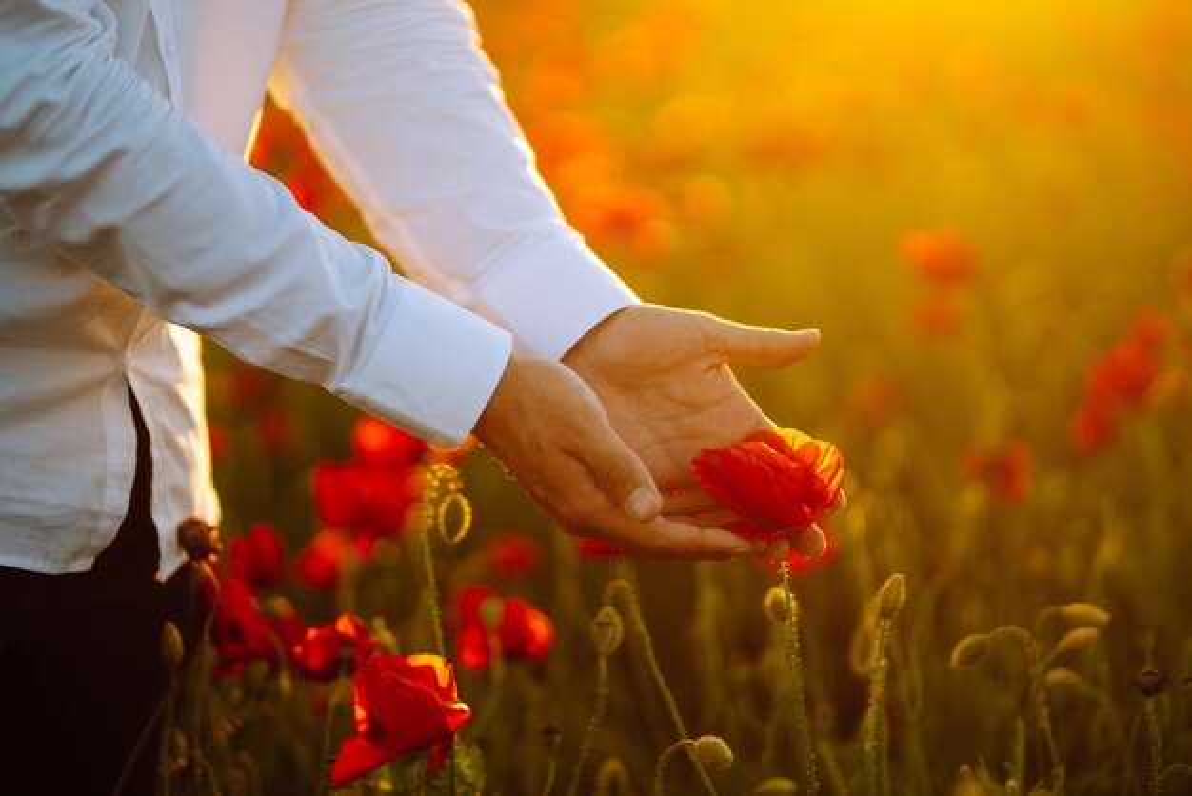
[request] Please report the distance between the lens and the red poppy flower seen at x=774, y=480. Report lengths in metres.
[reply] Looks like 1.443 metres.
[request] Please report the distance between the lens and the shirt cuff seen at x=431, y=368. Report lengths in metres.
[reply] Looks like 1.407 metres.
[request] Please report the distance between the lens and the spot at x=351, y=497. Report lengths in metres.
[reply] Looks like 1.965 metres.
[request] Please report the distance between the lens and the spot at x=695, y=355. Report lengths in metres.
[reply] Looks like 1.587 metres.
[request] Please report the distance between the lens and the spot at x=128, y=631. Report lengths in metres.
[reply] Looks like 1.564 metres.
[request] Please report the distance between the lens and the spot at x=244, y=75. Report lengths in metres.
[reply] Looks like 1.528 metres.
